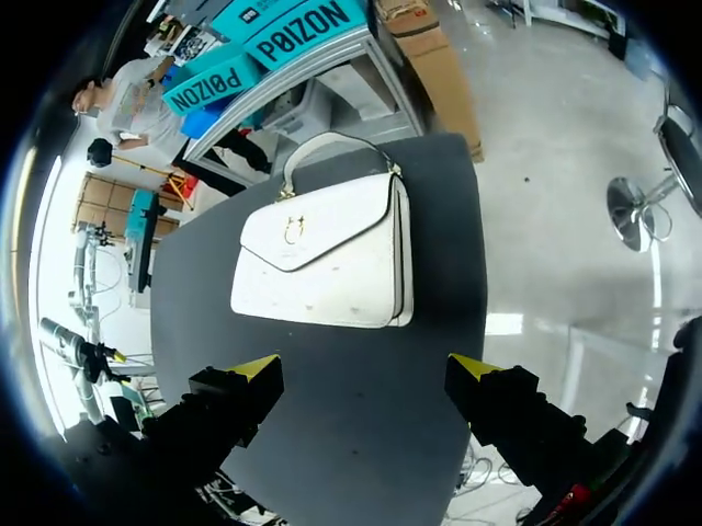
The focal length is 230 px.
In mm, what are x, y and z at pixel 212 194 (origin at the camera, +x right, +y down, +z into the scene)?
(-1616, -827, 2001)

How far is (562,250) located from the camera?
2.078 feet

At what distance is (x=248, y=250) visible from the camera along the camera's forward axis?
0.798 feet

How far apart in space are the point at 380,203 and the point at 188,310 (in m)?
0.548

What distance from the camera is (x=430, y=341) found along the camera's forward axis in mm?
202

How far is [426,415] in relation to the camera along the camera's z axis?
0.191 meters

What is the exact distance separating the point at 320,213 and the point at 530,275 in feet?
2.678

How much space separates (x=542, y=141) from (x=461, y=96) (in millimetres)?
524

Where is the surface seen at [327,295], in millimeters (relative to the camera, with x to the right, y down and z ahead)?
(-29, 19, 185)

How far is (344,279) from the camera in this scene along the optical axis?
0.591ft

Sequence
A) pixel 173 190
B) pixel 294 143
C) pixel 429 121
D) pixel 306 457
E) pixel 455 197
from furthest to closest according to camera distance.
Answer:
1. pixel 173 190
2. pixel 294 143
3. pixel 429 121
4. pixel 306 457
5. pixel 455 197

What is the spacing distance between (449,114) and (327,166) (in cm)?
62.3

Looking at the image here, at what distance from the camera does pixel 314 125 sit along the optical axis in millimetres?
1043

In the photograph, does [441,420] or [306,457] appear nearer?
[441,420]

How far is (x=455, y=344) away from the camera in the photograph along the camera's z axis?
191 millimetres

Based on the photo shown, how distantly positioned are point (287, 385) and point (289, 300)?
146 mm

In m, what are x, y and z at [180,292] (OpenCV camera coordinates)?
(-0.502, 0.056, 0.490)

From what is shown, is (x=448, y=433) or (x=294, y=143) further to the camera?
(x=294, y=143)

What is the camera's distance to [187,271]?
1.563ft

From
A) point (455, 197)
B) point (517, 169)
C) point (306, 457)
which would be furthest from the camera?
point (517, 169)

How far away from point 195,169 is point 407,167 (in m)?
1.330

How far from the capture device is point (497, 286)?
74.6 centimetres
